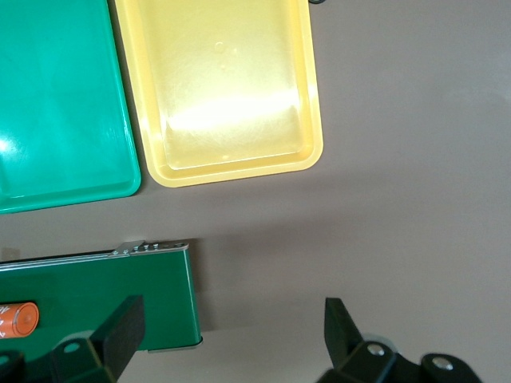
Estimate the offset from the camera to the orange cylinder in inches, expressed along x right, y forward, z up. -12.9, 16.5, -6.7
